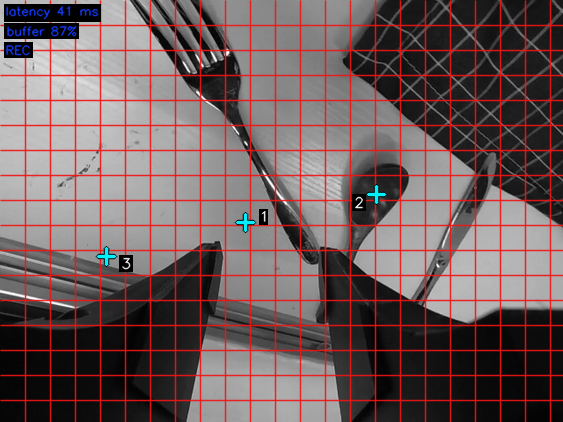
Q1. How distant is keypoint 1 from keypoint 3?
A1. 0.095 m

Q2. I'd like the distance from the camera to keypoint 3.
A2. 0.227 m

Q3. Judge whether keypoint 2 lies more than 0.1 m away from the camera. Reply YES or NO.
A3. YES

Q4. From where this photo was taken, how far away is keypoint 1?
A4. 0.222 m

